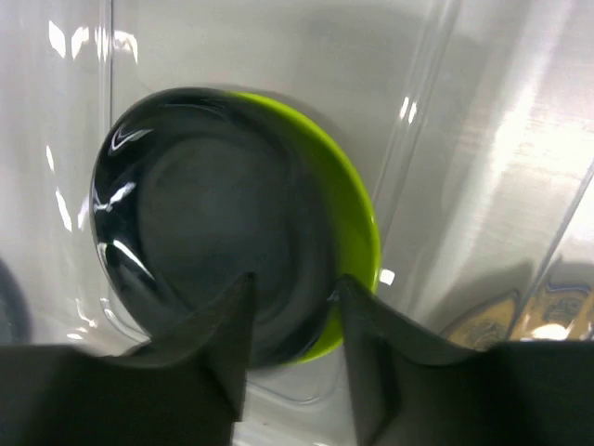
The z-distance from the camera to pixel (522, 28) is 15 cm.
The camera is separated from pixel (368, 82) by 18 cm.
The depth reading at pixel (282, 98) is 19 cm.
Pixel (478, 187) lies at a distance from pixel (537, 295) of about 6 cm.
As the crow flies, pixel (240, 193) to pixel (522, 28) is 14 cm.
